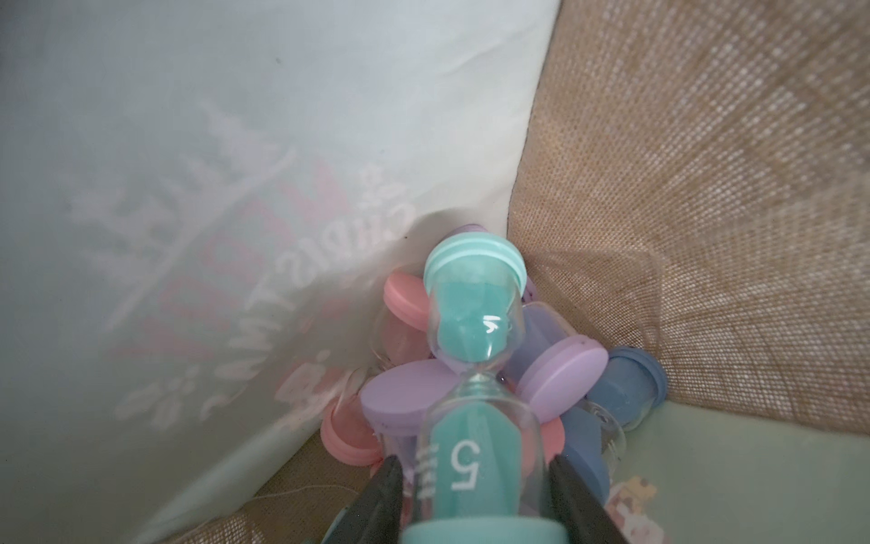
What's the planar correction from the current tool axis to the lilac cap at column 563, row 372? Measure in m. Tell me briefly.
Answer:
About 0.043 m to the right and 0.005 m up.
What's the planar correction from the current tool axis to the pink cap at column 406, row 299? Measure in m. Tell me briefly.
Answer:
About 0.022 m to the left and 0.021 m up.
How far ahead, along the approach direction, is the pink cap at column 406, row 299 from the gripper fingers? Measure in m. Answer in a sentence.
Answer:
That'd be 0.057 m.
